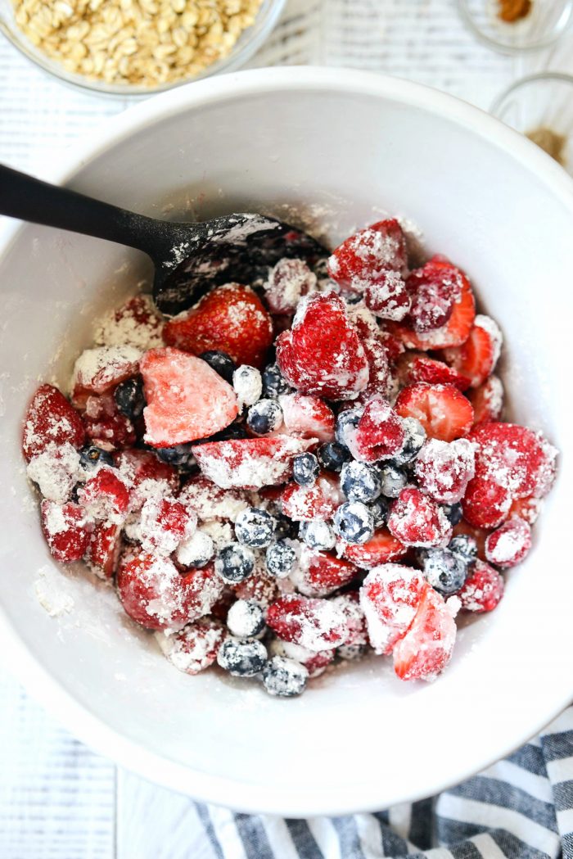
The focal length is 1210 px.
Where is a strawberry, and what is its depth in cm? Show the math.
Pixel: (250, 460)
Opposite edges: (198, 466), (315, 442)
Apparent span = √((315 − 198)² + (466 − 442)²) = 119 px
True span ≈ 3.9 cm
Depth = focal length × true span / apparent span = 1210 × 3.9 / 119 = 39.7 cm
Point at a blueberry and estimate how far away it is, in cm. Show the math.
Pixel: (242, 656)
Opposite edges: (218, 655), (265, 658)
Apparent span = √((265 − 218)² + (658 − 655)²) = 47 px
True span ≈ 1.6 cm
Depth = focal length × true span / apparent span = 1210 × 1.6 / 47 = 41.2 cm
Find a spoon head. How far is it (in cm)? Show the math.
Pixel: (225, 257)
Opposite edges: (155, 279), (311, 236)
Apparent span = √((311 − 155)² + (279 − 236)²) = 162 px
True span ≈ 5.5 cm
Depth = focal length × true span / apparent span = 1210 × 5.5 / 162 = 41.1 cm
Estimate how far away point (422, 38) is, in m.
0.499
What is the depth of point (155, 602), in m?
0.393
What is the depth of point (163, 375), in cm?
40.2
